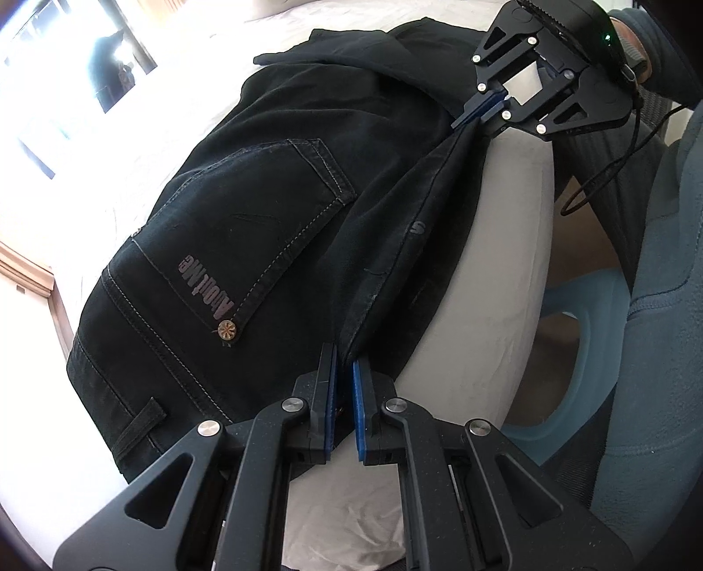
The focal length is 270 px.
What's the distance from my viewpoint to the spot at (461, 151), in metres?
Its depth is about 0.152 m.

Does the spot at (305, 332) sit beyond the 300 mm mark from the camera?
no

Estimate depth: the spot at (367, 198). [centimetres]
The depth is 16.5 cm.

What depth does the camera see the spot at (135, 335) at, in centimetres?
Estimated at 12.1 cm.

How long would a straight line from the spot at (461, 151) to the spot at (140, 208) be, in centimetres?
The distance is about 31.5 cm.

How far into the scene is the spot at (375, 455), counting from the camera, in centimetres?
It's about 6.4 cm away.

